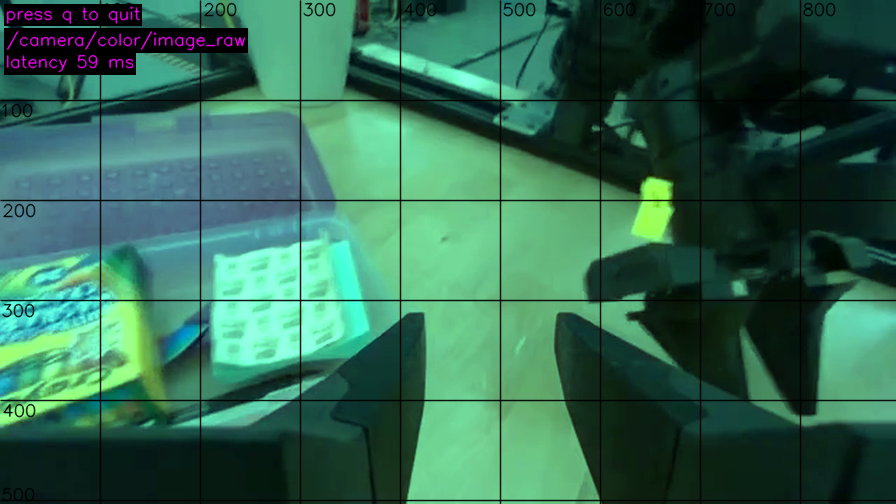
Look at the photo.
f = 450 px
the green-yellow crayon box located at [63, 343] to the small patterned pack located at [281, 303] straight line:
9.2 centimetres
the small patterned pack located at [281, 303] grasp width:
6.3 centimetres
